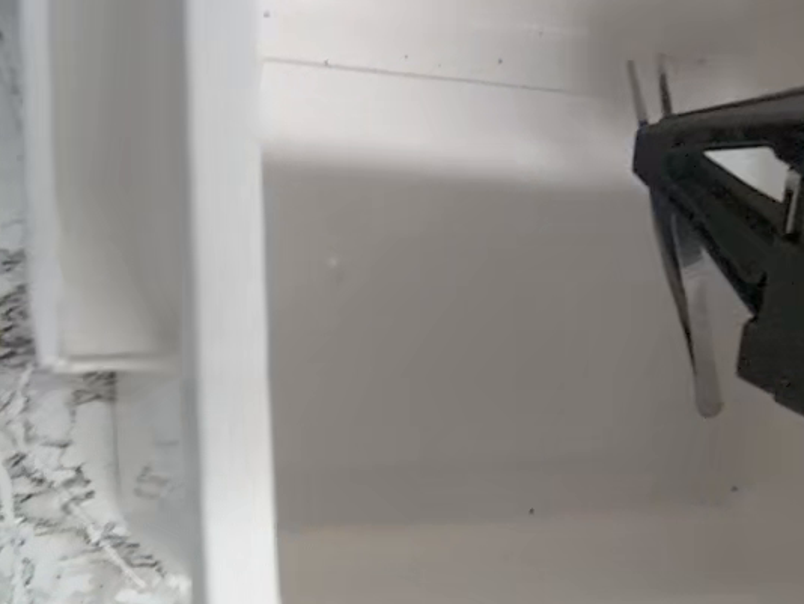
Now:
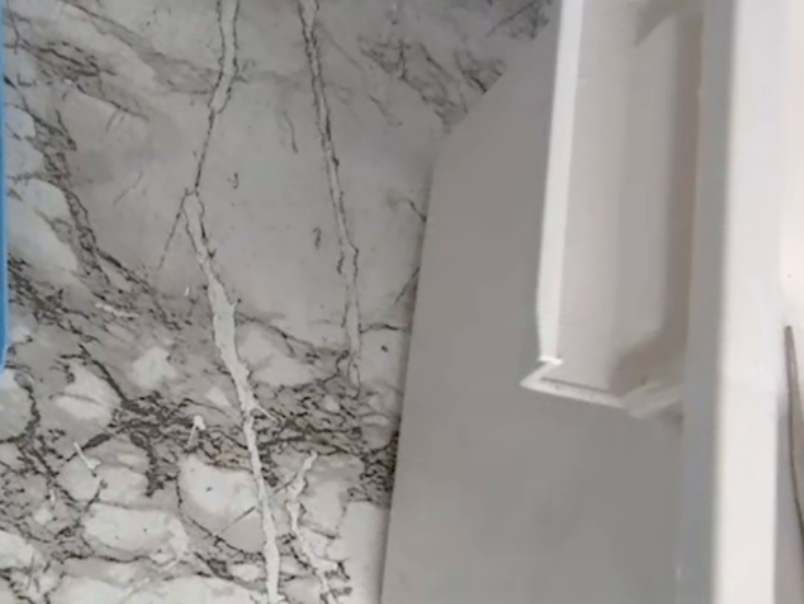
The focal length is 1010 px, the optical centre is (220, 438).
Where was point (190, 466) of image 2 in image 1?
out of view
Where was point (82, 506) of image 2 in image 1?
out of view
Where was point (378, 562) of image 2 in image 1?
[116, 459]
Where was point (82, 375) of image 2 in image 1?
out of view
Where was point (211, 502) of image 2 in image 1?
out of view
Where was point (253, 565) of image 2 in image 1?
out of view
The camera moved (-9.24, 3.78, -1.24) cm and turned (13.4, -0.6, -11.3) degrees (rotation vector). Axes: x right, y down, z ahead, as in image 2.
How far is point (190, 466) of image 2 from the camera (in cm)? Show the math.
In image 1: out of view, so can't triangulate
Estimated depth ≈ 32.4 cm
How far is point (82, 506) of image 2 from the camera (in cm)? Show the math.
In image 1: out of view, so can't triangulate
Estimated depth ≈ 30.9 cm
